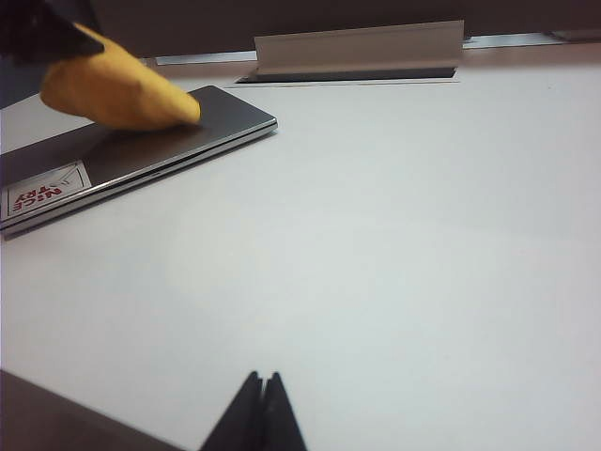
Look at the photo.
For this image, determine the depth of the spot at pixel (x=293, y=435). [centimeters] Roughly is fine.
Around 8 cm.

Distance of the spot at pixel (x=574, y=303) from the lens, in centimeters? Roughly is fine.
I'd say 26 cm.

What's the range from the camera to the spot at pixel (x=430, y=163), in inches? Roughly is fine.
The camera is 17 in from the spot at pixel (x=430, y=163).

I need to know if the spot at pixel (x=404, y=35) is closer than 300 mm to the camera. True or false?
false

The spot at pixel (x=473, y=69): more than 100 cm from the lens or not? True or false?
false

